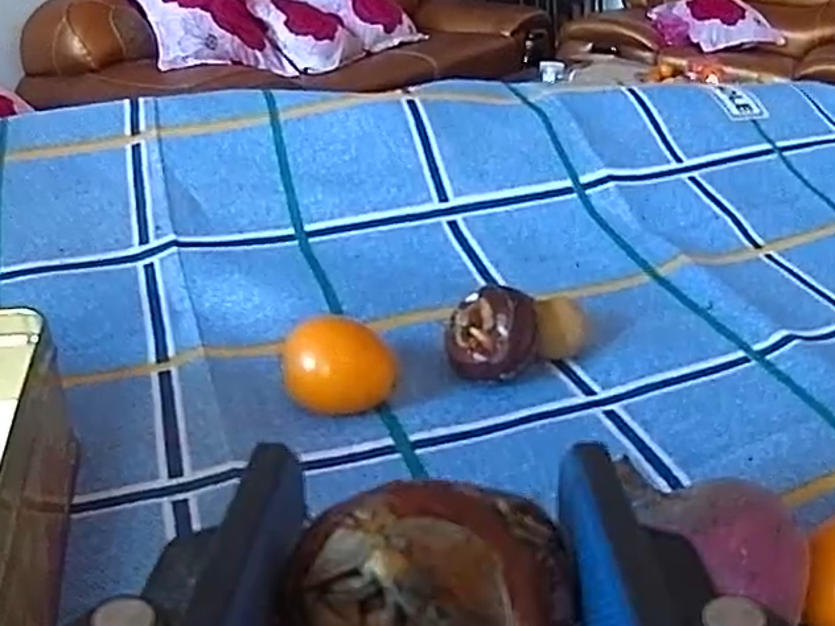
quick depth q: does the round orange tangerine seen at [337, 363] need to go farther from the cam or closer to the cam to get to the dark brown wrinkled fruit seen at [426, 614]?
closer

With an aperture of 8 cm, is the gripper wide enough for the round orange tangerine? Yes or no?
yes

